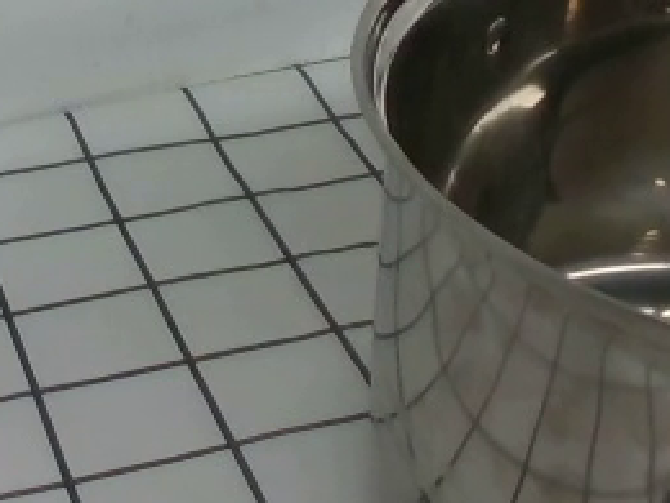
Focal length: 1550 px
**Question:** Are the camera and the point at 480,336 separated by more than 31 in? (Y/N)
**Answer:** N

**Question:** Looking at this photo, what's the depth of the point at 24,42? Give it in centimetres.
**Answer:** 56.7 cm

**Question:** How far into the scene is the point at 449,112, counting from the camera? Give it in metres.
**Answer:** 0.428 m

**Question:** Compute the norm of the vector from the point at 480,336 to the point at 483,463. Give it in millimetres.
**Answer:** 37 mm

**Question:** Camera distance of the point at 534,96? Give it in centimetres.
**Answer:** 45.6 cm

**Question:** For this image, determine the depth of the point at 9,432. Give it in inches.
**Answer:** 17.7 in

